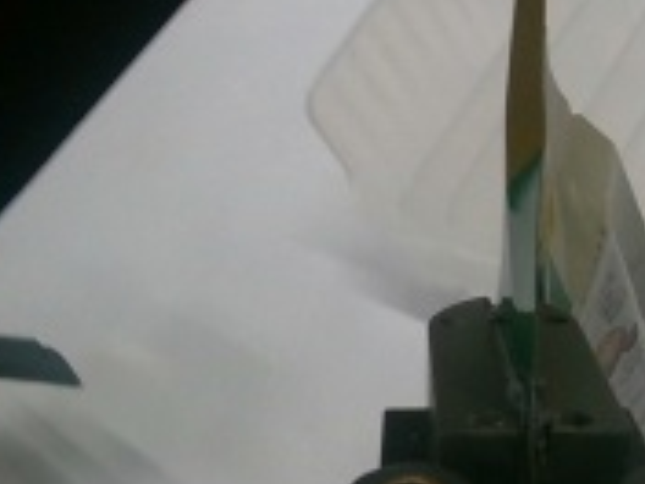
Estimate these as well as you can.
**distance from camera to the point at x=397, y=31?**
roughly 327 mm

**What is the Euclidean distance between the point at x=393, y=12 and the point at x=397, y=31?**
roughly 7 mm

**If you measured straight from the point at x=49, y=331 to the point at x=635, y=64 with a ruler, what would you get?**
roughly 341 mm

